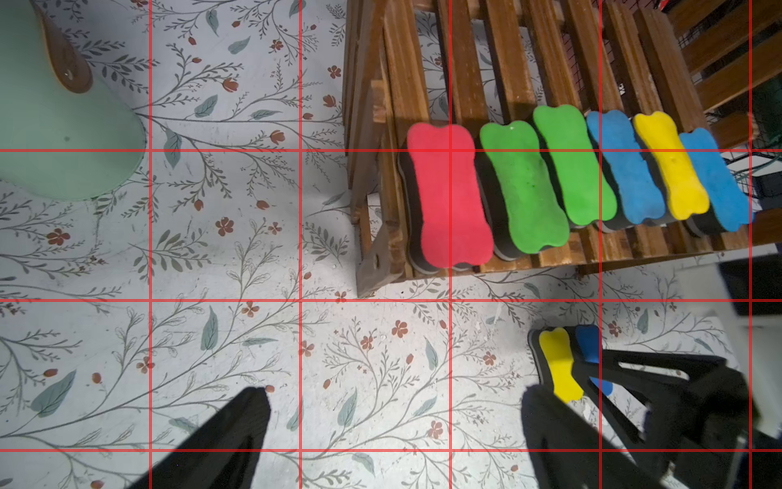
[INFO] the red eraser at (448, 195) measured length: 2.6 inches
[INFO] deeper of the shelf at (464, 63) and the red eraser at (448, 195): the shelf
